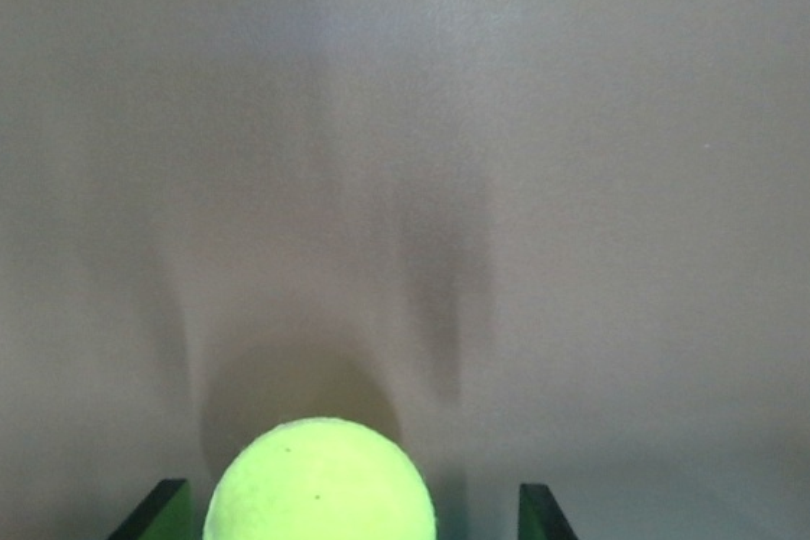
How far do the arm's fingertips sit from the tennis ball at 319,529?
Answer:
0.024 m.
